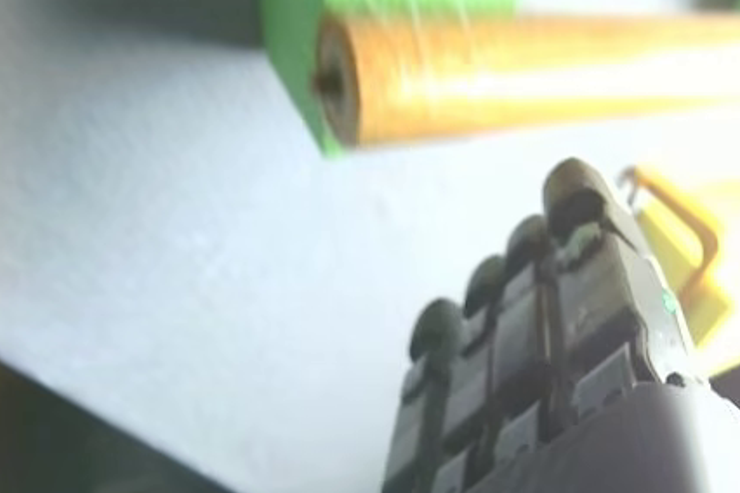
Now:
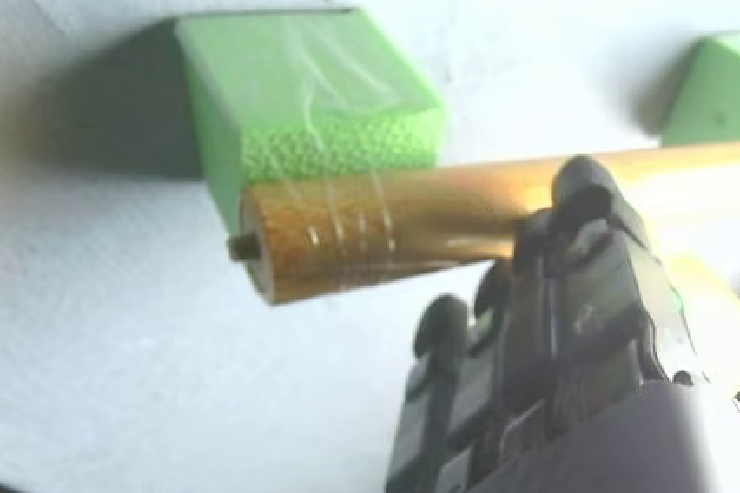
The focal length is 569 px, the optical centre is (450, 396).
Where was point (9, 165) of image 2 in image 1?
[72, 22]
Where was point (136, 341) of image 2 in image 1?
[189, 236]
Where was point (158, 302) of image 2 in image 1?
[213, 193]
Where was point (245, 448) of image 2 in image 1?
[289, 368]
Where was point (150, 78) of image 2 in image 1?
out of view
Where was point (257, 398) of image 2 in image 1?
[304, 312]
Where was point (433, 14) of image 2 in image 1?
out of view
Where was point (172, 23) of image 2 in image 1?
out of view
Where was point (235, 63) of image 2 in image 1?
out of view
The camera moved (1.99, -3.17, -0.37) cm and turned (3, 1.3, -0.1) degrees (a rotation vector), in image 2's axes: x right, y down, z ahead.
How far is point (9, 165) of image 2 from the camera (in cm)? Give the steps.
Match in image 1: (72, 22)
Lens distortion: small
Corrected for the turn = (72, 22) rotated by (-3, -1.3, 0.1) degrees = (66, 57)
Disparity in y = 57 - 165 = -108 px
Pixels from centre = 57 - 396 = -339 px
Depth = (focal length * move down - pixels from centre * move ahead) / disparity = (569 * (-3.17) - (-339) * (-0.37)) / (-108) = (-1803.73 - 125.43) / (-108) = -1929.16 / (-108) = 17.9 cm
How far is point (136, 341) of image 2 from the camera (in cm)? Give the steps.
Match in image 1: (189, 236)
Lens distortion: small
Corrected for the turn = (189, 236) rotated by (-3, -1.3, 0.1) degrees = (177, 266)
Disparity in y = 266 - 341 = -75 px
Pixels from centre = 266 - 396 = -130 px
Depth = (focal length * move down - pixels from centre * move ahead) / disparity = (569 * (-3.17) - (-130) * (-0.37)) / (-75) = (-1803.73 - 48.1) / (-75) = -1851.83 / (-75) = 24.7 cm
